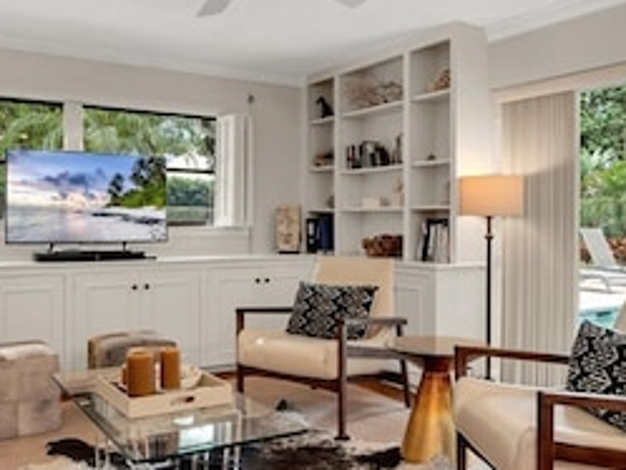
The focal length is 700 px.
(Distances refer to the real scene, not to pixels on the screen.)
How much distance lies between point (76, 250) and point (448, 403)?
2832mm

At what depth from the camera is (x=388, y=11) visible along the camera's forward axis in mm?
4177

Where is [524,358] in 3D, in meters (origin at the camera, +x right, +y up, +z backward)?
(0.82, -0.48, -2.78)

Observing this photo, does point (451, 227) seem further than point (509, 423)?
Yes

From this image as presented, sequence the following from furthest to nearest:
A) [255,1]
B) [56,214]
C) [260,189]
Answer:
[260,189] → [56,214] → [255,1]

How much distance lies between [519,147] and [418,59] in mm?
974

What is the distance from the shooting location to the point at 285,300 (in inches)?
211

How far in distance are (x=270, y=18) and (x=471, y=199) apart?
5.38 feet

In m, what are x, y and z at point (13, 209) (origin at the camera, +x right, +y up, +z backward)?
(-1.97, 0.17, -4.49)

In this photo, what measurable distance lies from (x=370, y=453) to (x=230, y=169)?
9.60 ft

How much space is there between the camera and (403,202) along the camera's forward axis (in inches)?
193

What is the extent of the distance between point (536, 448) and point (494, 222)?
2.68 m

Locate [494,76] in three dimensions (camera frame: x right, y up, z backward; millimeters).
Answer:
(1180, 1045, -4613)

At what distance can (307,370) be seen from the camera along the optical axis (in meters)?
3.68

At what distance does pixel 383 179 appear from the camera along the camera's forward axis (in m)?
5.45

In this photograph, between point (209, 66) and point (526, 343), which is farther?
point (209, 66)

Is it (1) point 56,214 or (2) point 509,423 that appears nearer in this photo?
(2) point 509,423

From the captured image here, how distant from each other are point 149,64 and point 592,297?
3.89 metres

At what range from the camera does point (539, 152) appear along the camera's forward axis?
4390 mm

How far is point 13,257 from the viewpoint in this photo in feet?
15.4

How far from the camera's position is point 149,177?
499 cm

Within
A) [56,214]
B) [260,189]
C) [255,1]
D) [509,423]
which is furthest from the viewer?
[260,189]

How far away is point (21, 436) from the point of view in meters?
3.52
